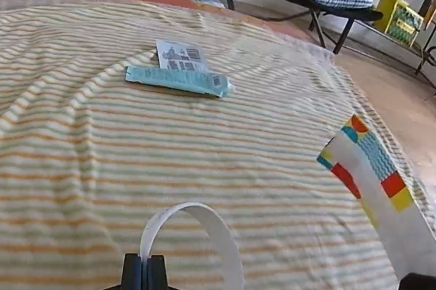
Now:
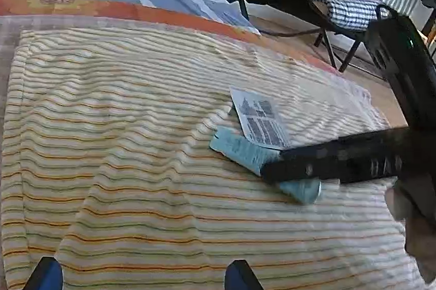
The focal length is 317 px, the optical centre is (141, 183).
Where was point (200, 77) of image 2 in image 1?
[133, 35]
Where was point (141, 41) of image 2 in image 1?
[89, 11]
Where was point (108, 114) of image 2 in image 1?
[42, 61]
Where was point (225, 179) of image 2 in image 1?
[130, 102]
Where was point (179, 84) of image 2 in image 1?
[110, 40]
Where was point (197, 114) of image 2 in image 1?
[119, 58]
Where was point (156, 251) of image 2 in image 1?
[51, 146]
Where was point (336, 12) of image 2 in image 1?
out of view
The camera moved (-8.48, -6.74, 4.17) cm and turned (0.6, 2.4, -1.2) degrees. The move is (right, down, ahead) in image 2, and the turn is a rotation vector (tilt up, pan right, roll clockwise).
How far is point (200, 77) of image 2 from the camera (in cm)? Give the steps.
Same point in image 1: (133, 35)
Lens distortion: too large to triangulate
Depth ≈ 32.9 cm
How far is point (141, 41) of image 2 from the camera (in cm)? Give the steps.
Same point in image 1: (89, 11)
Lens distortion: too large to triangulate
Depth ≈ 34.5 cm
